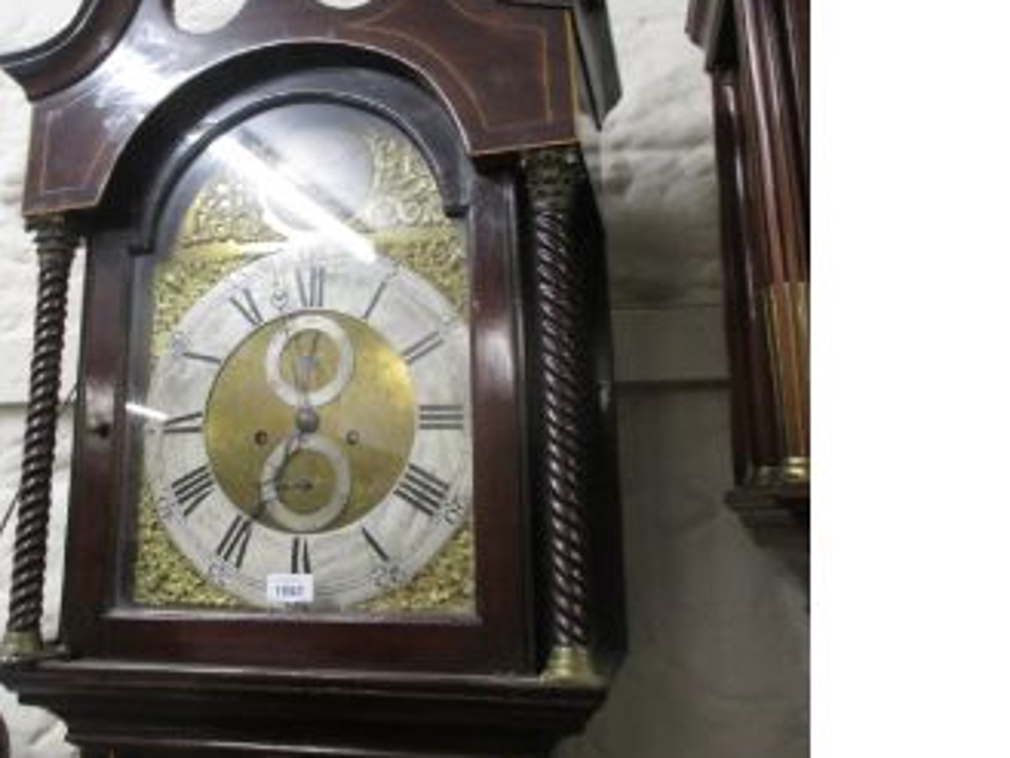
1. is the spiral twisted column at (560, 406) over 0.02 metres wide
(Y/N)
Y.
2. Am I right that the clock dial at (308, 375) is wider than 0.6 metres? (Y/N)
N.
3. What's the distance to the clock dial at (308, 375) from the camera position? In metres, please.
About 1.47 metres.
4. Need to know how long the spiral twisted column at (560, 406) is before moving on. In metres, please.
About 0.45 metres.
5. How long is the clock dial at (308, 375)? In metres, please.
About 0.46 metres.
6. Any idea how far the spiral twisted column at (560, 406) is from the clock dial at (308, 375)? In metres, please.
About 0.24 metres.
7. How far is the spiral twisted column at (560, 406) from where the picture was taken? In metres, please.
About 1.37 metres.
